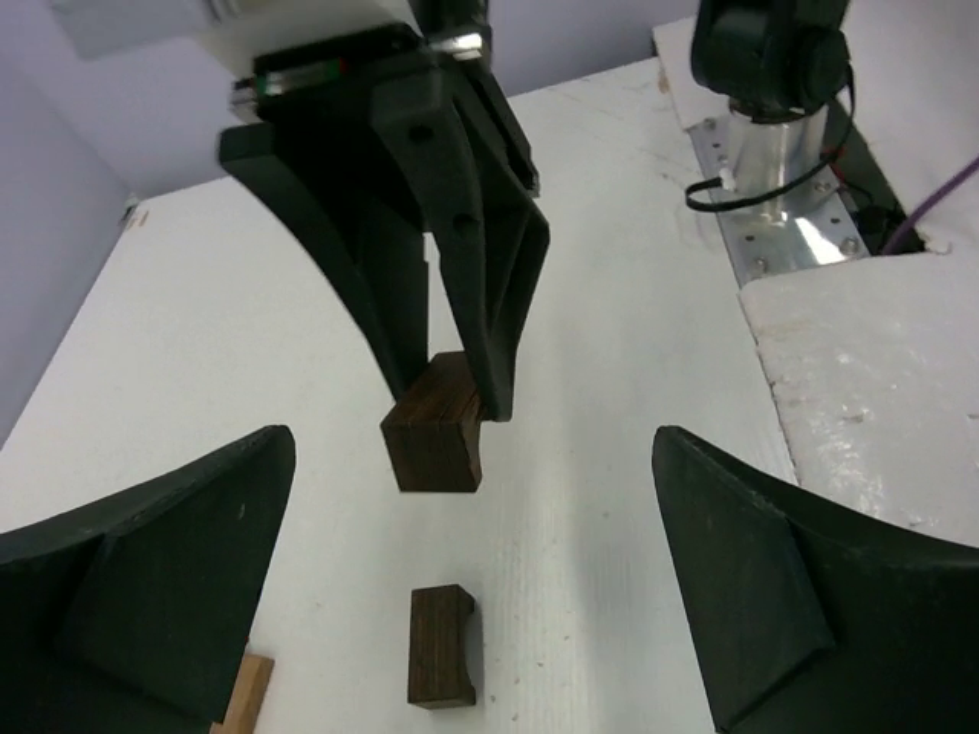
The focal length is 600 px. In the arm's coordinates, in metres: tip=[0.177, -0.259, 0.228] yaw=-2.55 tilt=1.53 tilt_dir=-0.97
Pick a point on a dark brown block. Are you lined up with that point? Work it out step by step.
Dark brown block: at (439, 684)
Where the gripper would land if lowered vertically: (622, 674)
Error right in the image ≈ -0.092 m
Error up in the image ≈ -0.004 m
Image right, in the arm's axes = (cos(yaw), sin(yaw)) = (cos(-2.55), sin(-2.55)) = (-0.830, -0.558)
Image up, in the arm's axes = (-sin(yaw), cos(yaw)) = (0.558, -0.830)
Move = error right * image right + error up * image up = -0.092 * (-0.830, -0.558) + (-0.004) * (0.558, -0.830) = (0.074, 0.055) m
Target = tip + move = (0.177, -0.259) + (0.074, 0.055) = (0.251, -0.204) m
Distance to move = sqrt(0.074^2 + 0.055^2) = 0.092 m
Lined up (within 0.02 m)? 0.092 >= 0.02, so no
